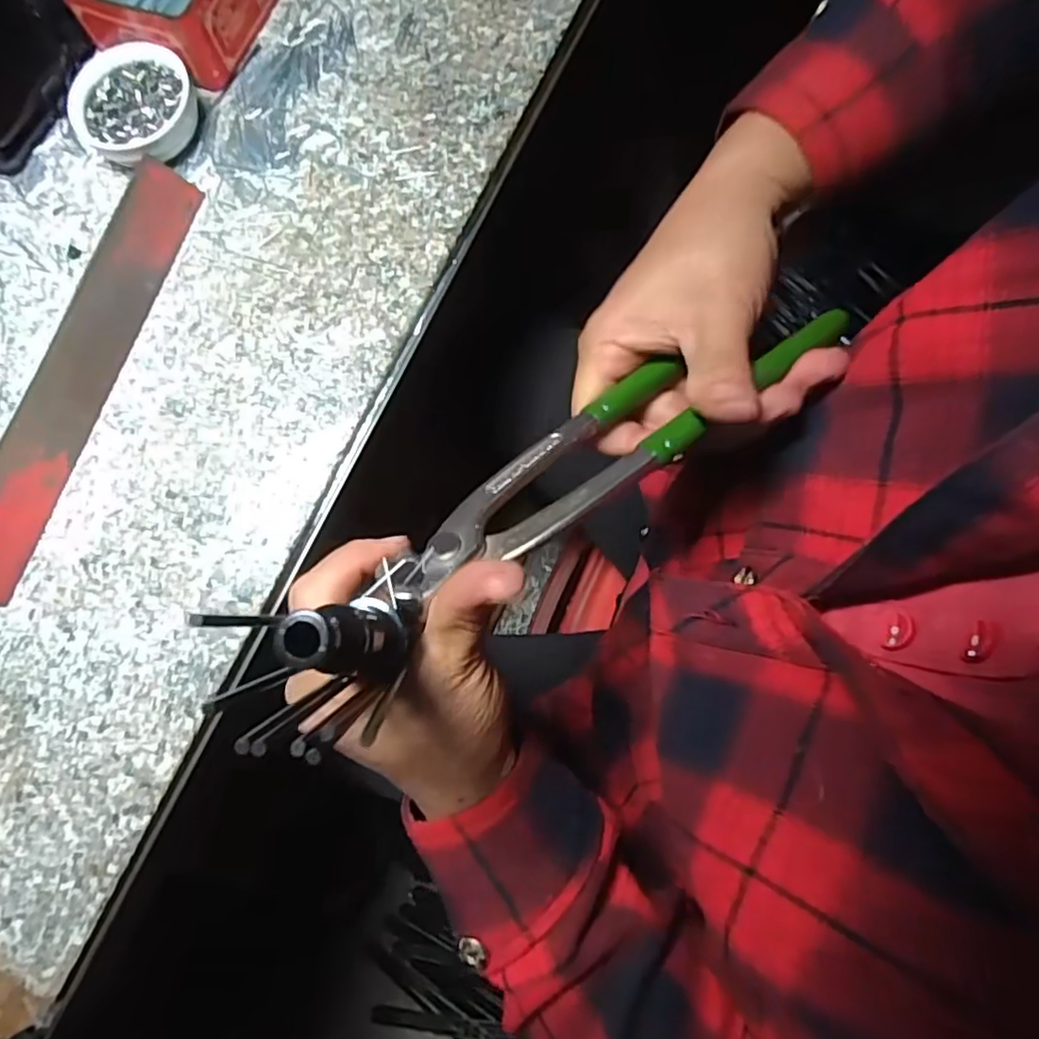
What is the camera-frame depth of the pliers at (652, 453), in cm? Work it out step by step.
Edge pixels: (422, 604), (818, 316)
Physical size across the view ~ 17.9 cm
Size in pixels = sqrt((818 - 422)**2 + (604 - 316)**2) = 490 px
Focal length ~ 650 px
Depth = focal length * physical size / size in pixels = 650 * 17.9 / 490 = 23.7 cm
